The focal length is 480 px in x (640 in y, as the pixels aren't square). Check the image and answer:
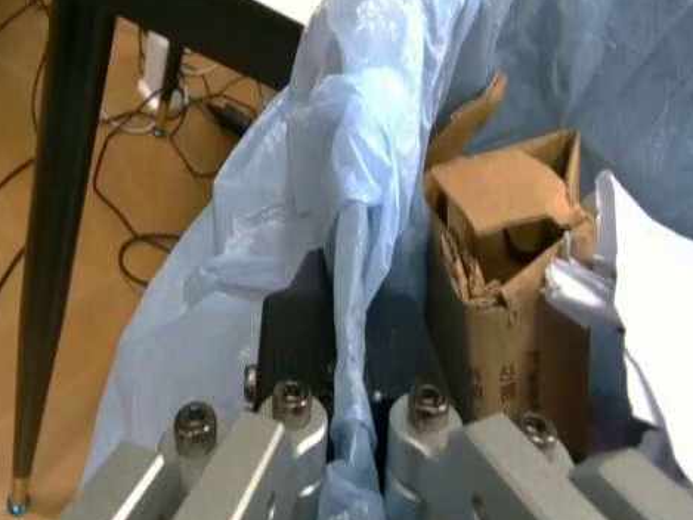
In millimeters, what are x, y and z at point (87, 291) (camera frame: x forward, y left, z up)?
(949, 542, -50)

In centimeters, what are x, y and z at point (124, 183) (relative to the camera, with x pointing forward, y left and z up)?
(112.2, 54.2, 14.0)

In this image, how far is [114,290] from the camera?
978 millimetres

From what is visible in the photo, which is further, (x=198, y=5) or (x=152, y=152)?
(x=152, y=152)

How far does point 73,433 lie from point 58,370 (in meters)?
0.104

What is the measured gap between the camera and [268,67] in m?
0.293

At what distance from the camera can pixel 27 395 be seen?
1.806 ft

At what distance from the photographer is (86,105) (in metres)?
0.368

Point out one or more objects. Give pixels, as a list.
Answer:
- light-blue bag [268, 263]

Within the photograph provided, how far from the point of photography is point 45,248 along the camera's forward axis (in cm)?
43.5

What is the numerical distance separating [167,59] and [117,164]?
0.760 ft

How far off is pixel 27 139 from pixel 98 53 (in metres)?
0.913

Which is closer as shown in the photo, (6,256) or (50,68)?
(50,68)

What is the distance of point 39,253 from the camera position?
43.8cm

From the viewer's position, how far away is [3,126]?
1.047 meters

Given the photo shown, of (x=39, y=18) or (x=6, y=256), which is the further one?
(x=39, y=18)

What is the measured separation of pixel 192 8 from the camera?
0.272 metres

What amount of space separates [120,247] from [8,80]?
18.43 inches
